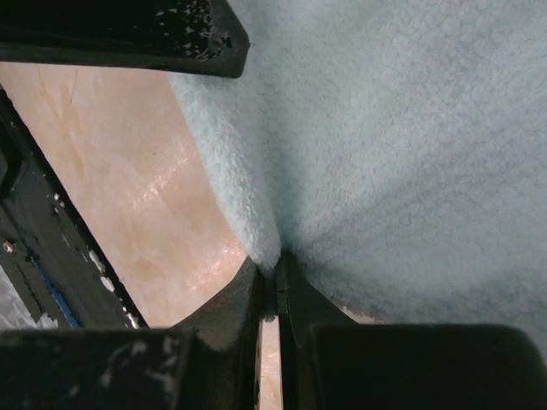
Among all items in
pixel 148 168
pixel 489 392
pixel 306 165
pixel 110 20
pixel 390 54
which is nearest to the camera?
pixel 489 392

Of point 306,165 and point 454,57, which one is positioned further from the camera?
point 306,165

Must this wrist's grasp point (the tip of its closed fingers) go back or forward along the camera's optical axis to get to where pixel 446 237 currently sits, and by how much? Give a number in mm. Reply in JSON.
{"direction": "back", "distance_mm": 34}

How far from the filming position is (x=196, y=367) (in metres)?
0.033

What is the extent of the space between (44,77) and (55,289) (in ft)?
0.479

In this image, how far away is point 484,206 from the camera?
10.8cm

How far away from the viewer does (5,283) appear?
0.303m

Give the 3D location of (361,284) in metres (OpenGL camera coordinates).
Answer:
(0.032, -0.029, -0.133)

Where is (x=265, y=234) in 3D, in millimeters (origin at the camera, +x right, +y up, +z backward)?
(-3, -11, -135)

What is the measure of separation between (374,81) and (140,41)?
0.227 feet

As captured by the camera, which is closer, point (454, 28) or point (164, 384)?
point (164, 384)

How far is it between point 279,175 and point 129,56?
6.5 cm

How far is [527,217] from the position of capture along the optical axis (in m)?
0.103

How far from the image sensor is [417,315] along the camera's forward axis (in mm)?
125

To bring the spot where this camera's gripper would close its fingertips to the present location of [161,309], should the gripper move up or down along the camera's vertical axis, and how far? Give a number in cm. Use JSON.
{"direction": "down", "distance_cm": 3.8}

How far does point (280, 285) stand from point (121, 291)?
0.158m

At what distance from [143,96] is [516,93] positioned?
0.491ft

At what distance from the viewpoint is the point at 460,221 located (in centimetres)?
11.2

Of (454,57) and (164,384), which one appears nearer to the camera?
(164,384)

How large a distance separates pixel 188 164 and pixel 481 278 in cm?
12.6

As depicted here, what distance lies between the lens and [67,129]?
0.213m

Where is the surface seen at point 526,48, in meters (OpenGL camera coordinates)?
(0.066, 0.041, -0.094)

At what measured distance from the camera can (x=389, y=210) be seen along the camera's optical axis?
121 mm

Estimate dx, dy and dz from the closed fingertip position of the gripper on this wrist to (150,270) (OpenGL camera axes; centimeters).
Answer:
(-6.9, -1.5, -5.8)

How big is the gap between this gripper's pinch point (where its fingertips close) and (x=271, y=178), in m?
0.033

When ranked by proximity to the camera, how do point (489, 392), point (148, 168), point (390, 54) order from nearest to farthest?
1. point (489, 392)
2. point (390, 54)
3. point (148, 168)

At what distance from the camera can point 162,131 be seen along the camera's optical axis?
17.3 cm
